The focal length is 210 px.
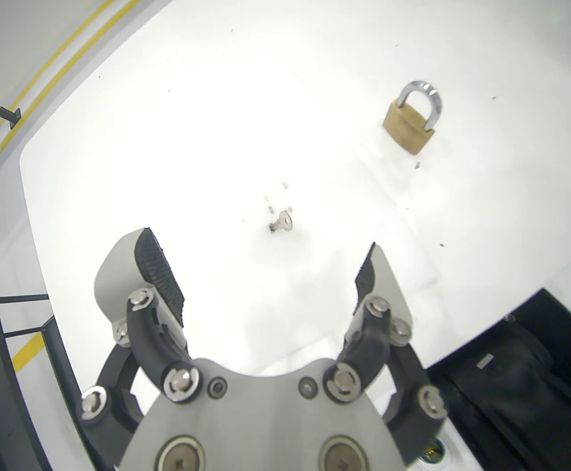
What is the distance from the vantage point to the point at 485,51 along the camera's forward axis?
193 mm

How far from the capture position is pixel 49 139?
13.24 inches

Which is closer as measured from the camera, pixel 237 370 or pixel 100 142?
pixel 237 370

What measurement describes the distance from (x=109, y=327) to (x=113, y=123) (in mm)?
284

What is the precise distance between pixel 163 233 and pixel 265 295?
0.470 feet

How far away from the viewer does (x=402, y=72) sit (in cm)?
21.2

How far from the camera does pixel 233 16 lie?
0.901ft

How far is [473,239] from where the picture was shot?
17.6 centimetres

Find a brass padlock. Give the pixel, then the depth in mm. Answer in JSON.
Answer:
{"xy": [412, 122], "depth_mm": 173}

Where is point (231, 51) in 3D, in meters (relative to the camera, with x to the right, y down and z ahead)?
(-0.051, -0.243, 0.267)

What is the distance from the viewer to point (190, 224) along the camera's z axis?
24.3cm

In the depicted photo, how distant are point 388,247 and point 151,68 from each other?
396 mm

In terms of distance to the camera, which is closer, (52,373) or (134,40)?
(134,40)

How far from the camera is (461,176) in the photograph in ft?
0.607

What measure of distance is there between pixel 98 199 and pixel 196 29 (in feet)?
0.915

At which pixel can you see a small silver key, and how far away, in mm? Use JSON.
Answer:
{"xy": [282, 221], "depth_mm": 211}

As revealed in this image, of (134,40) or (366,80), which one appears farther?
(134,40)

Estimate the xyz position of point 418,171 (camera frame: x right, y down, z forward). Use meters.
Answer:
(0.139, -0.062, 0.194)

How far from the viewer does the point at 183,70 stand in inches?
11.08
